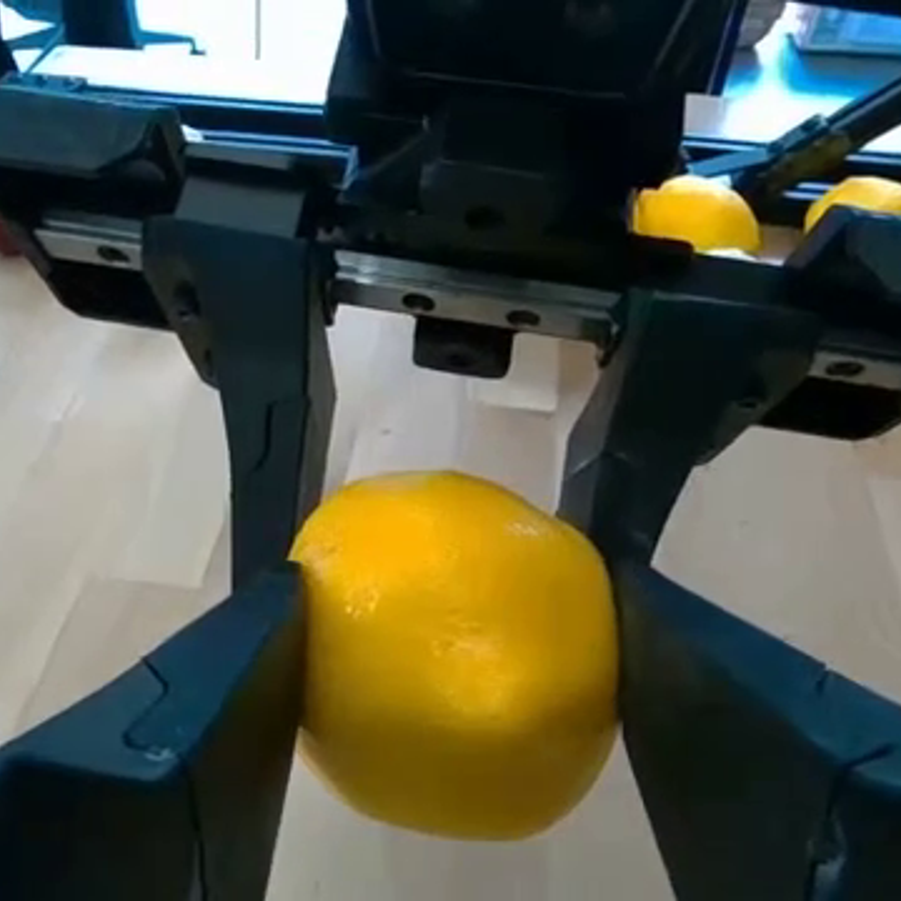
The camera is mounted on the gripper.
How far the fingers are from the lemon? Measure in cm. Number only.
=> 1.8
